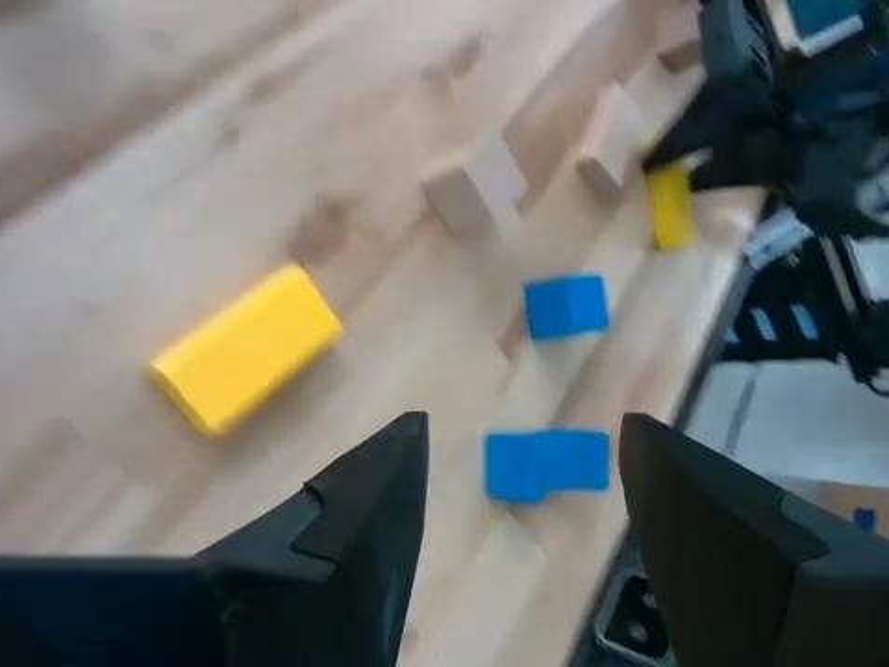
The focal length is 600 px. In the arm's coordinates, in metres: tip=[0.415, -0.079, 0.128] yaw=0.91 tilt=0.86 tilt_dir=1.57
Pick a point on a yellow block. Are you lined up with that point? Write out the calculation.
Yellow block: pixel (219, 371)
Where the gripper would land, going straight down: (239, 432)
Offset right in the image: about -0.014 m
Offset up in the image: about 0.020 m
Image right, in the arm's axes = (cos(yaw), sin(yaw)) = (cos(0.91), sin(0.91)) = (0.614, 0.790)
Image up, in the arm's axes = (-sin(yaw), cos(yaw)) = (-0.790, 0.614)
Move = offset right * image right + offset up * image up = -0.014 * (0.614, 0.790) + 0.020 * (-0.790, 0.614) = (-0.024, 0.001) m
New position = tip + move = (0.415, -0.079) + (-0.024, 0.001) = (0.391, -0.078) m
Distance to move = sqrt((-0.024)^2 + 0.001^2) = 0.024 m
Lined up (within 0.02 m)? 0.024 >= 0.02, so no
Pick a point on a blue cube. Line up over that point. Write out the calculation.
Blue cube: pixel (569, 297)
Where the gripper would land, going straight down: (239, 432)
Offset right in the image: about 0.150 m
Offset up in the image: about 0.065 m
Image right, in the arm's axes = (cos(yaw), sin(yaw)) = (cos(0.91), sin(0.91)) = (0.614, 0.790)
Image up, in the arm's axes = (-sin(yaw), cos(yaw)) = (-0.790, 0.614)
Move = offset right * image right + offset up * image up = 0.150 * (0.614, 0.790) + 0.065 * (-0.790, 0.614) = (0.041, 0.158) m
New position = tip + move = (0.415, -0.079) + (0.041, 0.158) = (0.456, 0.079) m
Distance to move = sqrt(0.041^2 + 0.158^2) = 0.163 m
Lined up already (within 0.02 m)? 0.163 >= 0.02, so no
